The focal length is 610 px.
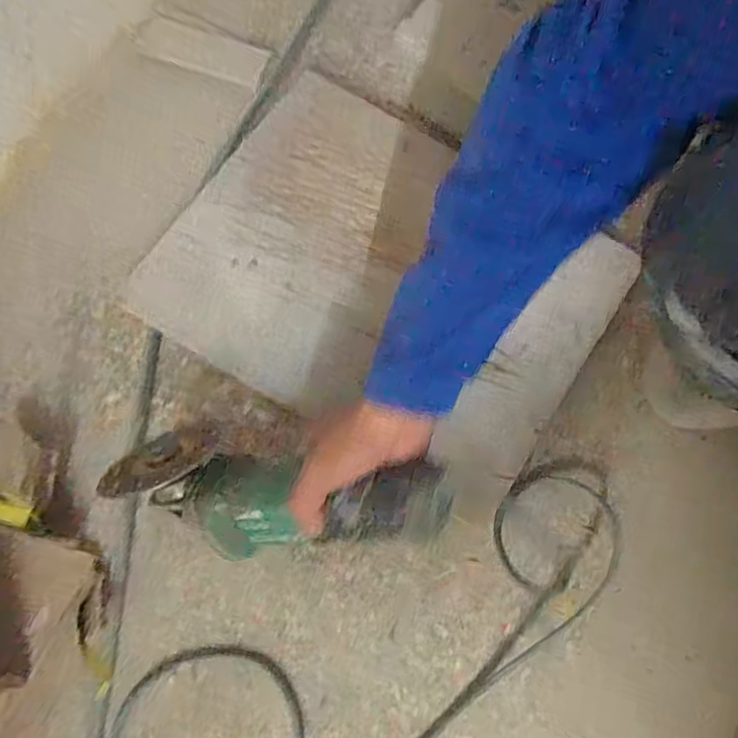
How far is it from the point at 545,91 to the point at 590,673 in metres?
0.452

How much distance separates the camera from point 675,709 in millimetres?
462

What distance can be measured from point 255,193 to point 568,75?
1.420 feet

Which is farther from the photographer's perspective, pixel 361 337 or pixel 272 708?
pixel 361 337

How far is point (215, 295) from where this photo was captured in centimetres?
63.0

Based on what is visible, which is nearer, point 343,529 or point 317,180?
point 343,529

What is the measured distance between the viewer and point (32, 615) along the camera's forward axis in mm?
547

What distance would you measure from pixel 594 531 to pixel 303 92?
549 millimetres

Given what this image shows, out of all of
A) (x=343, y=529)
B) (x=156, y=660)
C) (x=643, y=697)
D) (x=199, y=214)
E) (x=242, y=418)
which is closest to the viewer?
(x=343, y=529)

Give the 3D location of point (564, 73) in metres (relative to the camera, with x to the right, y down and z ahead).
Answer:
(0.092, -0.134, 0.288)

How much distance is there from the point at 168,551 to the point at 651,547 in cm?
43.4

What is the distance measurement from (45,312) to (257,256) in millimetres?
234

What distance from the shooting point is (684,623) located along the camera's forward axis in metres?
0.476

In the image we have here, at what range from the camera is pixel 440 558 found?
20.67 inches

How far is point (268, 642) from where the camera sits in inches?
20.41

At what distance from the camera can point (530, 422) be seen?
0.549 m

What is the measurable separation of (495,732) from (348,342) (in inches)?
14.59

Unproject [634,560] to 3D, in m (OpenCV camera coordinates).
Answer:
(0.240, 0.174, 0.503)

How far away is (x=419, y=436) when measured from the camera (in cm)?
40.9

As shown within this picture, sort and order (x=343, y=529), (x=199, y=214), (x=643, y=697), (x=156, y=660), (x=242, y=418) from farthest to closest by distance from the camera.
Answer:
(x=199, y=214) → (x=242, y=418) → (x=156, y=660) → (x=643, y=697) → (x=343, y=529)

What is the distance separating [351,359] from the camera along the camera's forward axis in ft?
1.911

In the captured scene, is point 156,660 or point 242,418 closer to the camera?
point 156,660

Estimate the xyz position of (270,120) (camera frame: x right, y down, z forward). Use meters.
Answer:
(-0.096, -0.255, 0.697)
